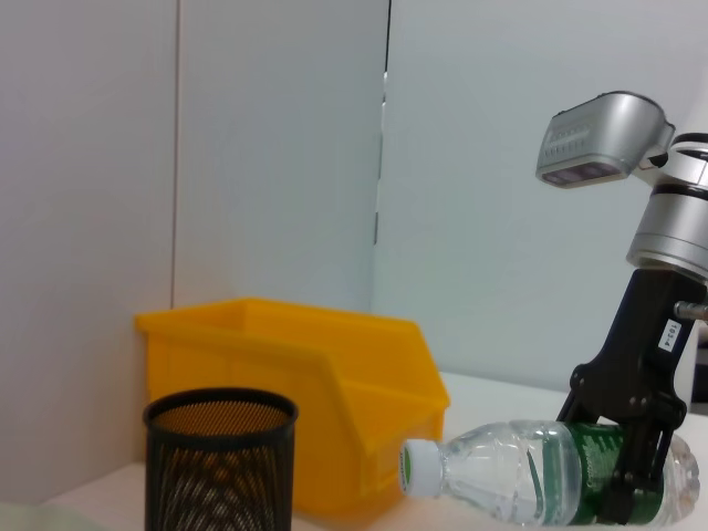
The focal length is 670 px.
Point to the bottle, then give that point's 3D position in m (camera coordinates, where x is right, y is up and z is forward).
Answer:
(521,486), at (0.094, -0.118, 0.365)

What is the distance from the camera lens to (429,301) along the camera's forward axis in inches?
35.06

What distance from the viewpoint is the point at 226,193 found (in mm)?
619

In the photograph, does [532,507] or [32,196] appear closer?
[532,507]

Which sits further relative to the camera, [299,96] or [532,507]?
[299,96]

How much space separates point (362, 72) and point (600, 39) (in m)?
0.28

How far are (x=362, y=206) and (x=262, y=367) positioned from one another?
437 mm

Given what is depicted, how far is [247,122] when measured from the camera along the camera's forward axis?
63.8 centimetres

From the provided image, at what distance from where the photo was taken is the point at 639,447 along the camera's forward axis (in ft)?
1.20

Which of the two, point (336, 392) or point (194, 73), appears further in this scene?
point (194, 73)

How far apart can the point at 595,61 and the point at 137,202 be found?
549 millimetres

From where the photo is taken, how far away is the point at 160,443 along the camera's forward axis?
33.8 cm

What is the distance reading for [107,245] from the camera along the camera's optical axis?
1.644 feet

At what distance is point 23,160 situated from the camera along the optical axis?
433mm

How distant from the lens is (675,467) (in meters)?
0.37

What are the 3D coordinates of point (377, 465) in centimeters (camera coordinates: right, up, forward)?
(2.1, -13.1, 44.8)

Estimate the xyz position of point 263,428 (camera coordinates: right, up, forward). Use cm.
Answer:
(-4.7, -9.2, 38.8)

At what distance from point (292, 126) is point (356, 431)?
0.38 meters
